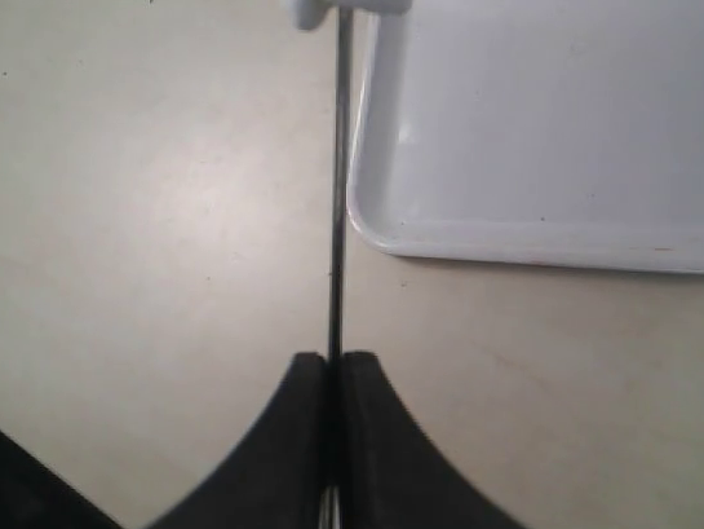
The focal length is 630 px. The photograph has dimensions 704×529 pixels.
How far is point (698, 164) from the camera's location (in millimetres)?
244

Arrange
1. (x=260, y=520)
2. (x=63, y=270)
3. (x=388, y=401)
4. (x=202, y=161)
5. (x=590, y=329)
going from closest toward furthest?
(x=260, y=520)
(x=388, y=401)
(x=590, y=329)
(x=202, y=161)
(x=63, y=270)

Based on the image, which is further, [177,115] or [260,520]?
[177,115]

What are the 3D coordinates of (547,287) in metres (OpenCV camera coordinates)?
(0.079, 0.009, 0.262)

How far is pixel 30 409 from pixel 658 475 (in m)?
0.345

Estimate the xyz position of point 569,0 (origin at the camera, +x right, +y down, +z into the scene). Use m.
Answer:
(0.096, -0.117, 0.281)

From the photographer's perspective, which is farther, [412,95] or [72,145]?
[72,145]

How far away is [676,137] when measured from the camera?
0.819ft

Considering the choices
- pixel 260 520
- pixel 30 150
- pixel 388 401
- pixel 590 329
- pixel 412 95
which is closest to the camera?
pixel 260 520

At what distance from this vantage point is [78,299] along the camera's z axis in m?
0.396

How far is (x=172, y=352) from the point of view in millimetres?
350

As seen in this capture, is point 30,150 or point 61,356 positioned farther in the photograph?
point 30,150

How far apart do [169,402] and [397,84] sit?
0.673ft

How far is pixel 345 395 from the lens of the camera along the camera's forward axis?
3.92 inches

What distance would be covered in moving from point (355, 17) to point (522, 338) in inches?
7.61

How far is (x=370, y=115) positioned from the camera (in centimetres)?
31.3

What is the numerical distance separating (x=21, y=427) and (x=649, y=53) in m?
0.396

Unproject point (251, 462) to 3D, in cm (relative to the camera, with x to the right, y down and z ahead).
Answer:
(-1.3, 2.4, 8.0)

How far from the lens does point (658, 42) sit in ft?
0.852

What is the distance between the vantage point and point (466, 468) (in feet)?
0.864

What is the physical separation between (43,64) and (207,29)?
16.2cm

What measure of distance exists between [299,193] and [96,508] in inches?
8.03

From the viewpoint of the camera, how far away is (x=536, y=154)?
27.4 centimetres
